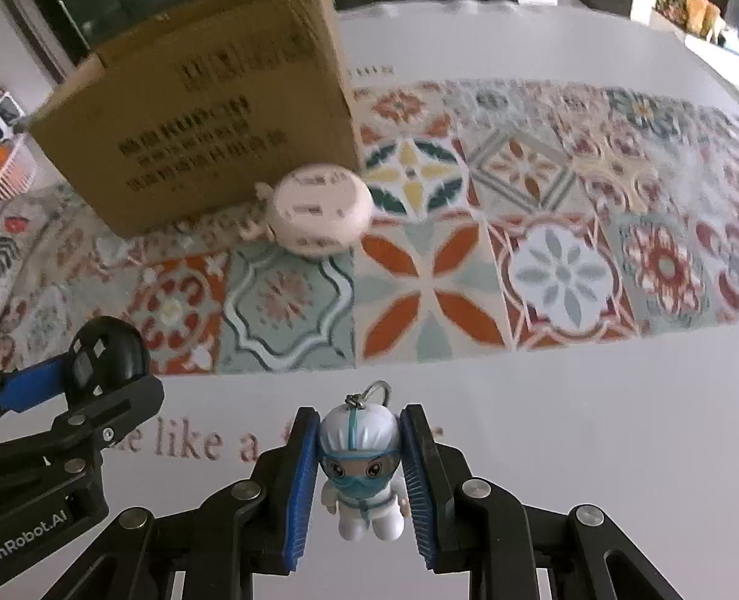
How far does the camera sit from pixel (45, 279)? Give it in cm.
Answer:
31.1 cm
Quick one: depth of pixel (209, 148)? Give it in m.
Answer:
0.235 m
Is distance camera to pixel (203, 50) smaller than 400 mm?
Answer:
yes
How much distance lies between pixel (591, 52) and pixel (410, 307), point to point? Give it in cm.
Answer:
45.7 cm
